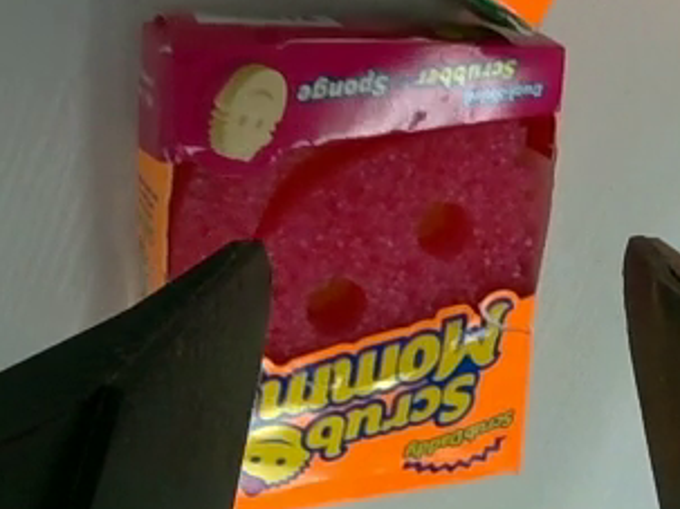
What's the camera's distance to point <360, 241>, in cm?
22.3
What's the depth of point <647, 79> in this frame, in cm?
27.6
Not the pixel distance, the real one: how far is point <360, 241> from point <335, 66>, in cm?
4.6
